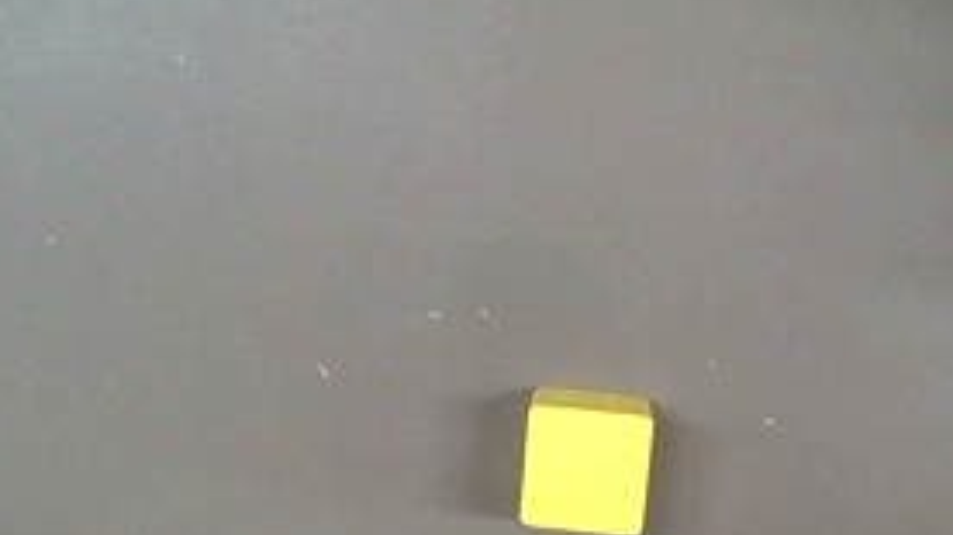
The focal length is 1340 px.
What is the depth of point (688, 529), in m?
0.585
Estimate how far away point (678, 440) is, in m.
0.579
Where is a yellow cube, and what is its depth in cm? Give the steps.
Location: (585, 478)
Endpoints: (580, 529), (595, 395)
Size in pixels = √((595 − 580)² + (529 − 395)²) = 135 px
Actual size ≈ 5.4 cm
Depth = focal length × actual size ÷ size in pixels = 1340 × 5.4 ÷ 135 = 53.6 cm
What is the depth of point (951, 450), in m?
0.577
